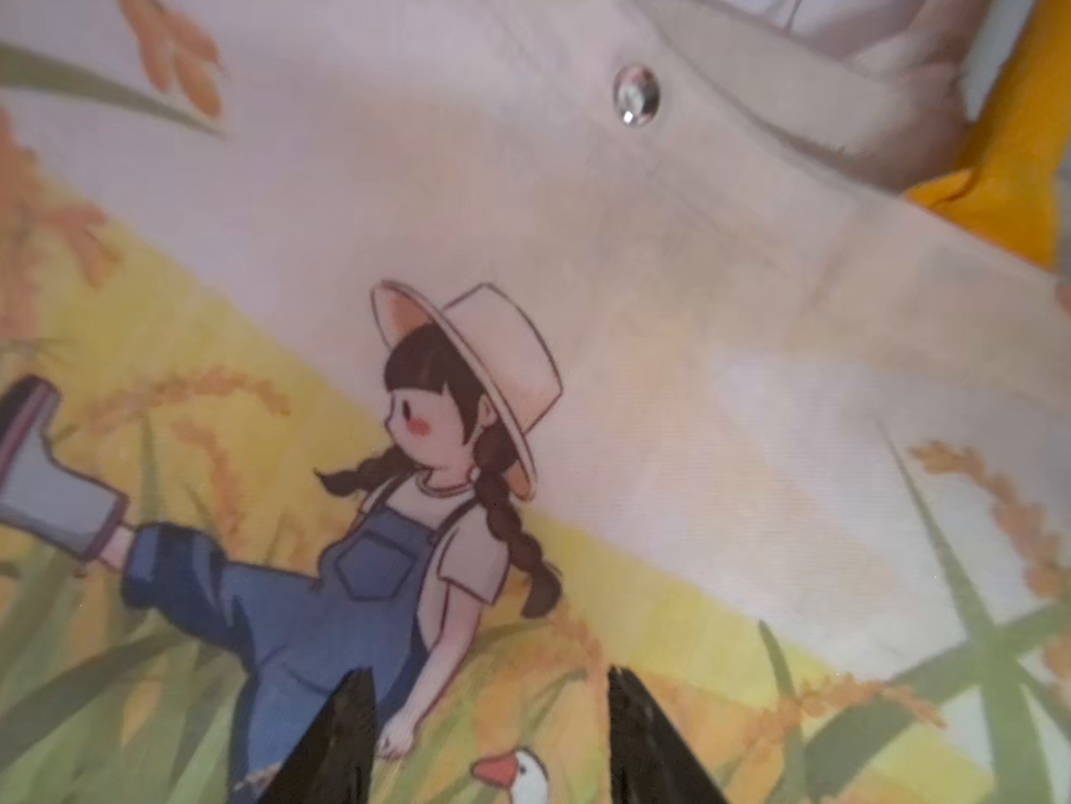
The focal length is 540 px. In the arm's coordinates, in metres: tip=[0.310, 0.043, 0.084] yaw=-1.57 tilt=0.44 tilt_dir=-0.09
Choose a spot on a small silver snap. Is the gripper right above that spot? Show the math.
Small silver snap: pixel (637, 94)
Spot straight below the gripper: (479, 615)
Error right in the picture ≈ 0.034 m
Error up in the picture ≈ 0.111 m
Picture right, in the arm's axes = (cos(yaw), sin(yaw)) = (cos(-1.57), sin(-1.57)) = (0.001, -1.000)
Picture up, in the arm's axes = (-sin(yaw), cos(yaw)) = (1.000, 0.001)
Move = error right × picture right + error up × picture up = 0.034 × (0.001, -1.000) + 0.111 × (1.000, 0.001) = (0.111, -0.034) m
New position = tip + move = (0.310, 0.043) + (0.111, -0.034) = (0.421, 0.009) m
Length of the move = √(0.111² + (-0.034)²) = 0.116 m
Lined up (within 0.02 m)? 0.116 ≥ 0.02, so no
